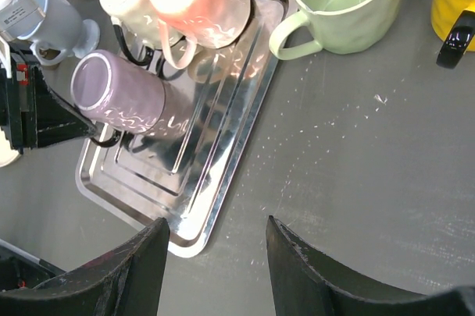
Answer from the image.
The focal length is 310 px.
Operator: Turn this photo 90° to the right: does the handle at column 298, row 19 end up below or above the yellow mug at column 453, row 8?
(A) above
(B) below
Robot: A
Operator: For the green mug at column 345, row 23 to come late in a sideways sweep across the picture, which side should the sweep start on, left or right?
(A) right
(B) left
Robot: B
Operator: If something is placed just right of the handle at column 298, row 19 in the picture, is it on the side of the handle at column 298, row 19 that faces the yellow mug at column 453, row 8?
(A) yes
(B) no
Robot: A
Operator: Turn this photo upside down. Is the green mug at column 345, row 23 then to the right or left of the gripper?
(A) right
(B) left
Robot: B
